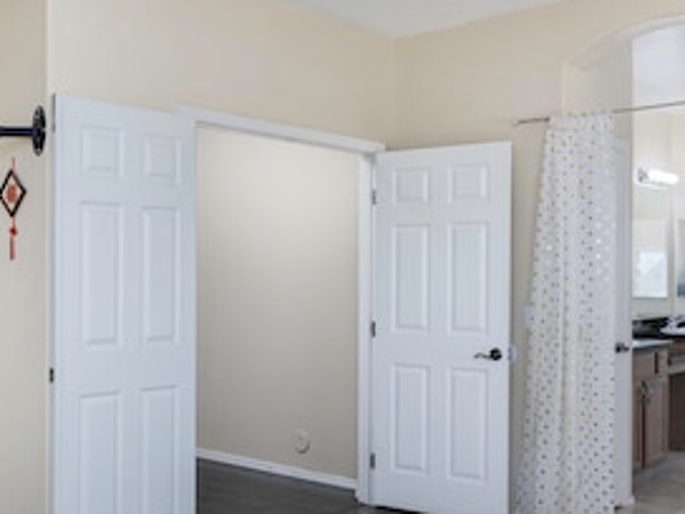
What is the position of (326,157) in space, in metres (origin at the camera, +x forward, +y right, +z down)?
(5.99, -0.13, -0.67)

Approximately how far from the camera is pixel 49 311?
357cm

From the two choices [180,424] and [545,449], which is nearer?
[180,424]

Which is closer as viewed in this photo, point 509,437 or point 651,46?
point 509,437

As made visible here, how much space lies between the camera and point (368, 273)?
5.49 metres

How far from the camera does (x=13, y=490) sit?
370 cm

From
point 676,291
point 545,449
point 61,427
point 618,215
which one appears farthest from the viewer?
point 676,291

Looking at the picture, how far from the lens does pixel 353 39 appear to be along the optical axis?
211 inches

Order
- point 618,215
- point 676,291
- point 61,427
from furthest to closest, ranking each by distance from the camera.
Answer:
point 676,291, point 618,215, point 61,427

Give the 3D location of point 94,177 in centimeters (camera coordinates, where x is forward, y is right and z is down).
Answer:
(369, -107, -34)

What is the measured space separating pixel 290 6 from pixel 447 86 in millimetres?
1140

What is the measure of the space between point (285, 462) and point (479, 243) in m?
2.12

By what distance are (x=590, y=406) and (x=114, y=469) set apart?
8.27ft

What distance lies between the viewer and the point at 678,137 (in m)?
8.81

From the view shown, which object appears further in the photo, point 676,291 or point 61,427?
point 676,291

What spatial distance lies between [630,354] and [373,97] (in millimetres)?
2290

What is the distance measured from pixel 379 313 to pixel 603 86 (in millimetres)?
1862

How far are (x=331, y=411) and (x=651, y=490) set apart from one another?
2.11 metres

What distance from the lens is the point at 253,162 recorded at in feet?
20.8

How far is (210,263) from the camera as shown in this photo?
6.56m

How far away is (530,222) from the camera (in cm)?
517

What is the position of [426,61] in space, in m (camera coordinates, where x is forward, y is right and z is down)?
(5.58, 0.49, -1.19)

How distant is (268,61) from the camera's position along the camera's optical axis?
4.73 m
